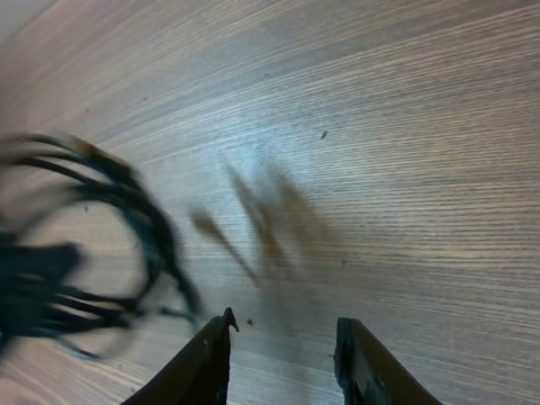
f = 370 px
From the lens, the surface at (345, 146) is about 26.4 centimeters away.
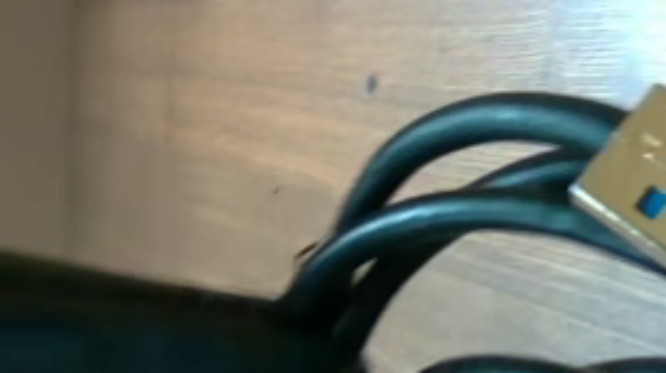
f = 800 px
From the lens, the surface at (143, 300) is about 11.7 centimeters away.
